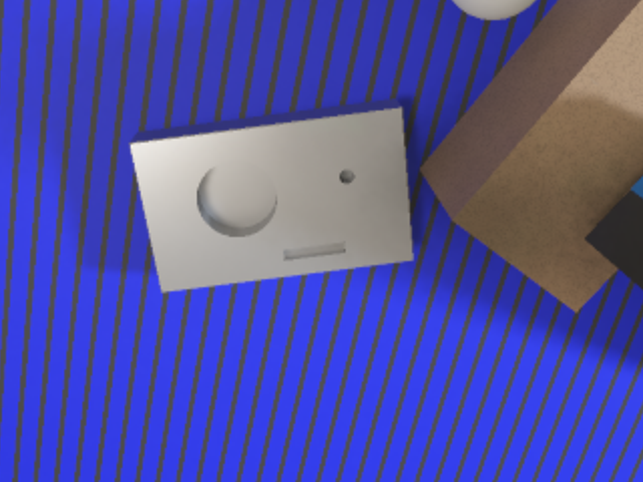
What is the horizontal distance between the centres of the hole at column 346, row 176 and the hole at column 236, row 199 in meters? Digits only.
0.046
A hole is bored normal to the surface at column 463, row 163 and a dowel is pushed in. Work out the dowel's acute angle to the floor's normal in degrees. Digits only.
90
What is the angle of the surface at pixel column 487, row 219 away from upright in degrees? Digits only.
90
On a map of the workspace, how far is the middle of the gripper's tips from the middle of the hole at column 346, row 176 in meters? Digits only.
0.022
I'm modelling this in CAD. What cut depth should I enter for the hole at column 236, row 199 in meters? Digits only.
0.011
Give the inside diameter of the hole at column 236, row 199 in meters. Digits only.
0.033
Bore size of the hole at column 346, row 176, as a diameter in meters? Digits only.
0.006
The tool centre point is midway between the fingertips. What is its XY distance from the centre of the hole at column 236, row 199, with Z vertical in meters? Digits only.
0.026
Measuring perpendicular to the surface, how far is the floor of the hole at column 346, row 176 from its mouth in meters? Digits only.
0.008
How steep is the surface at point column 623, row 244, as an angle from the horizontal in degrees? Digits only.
62
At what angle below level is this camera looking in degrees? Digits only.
69
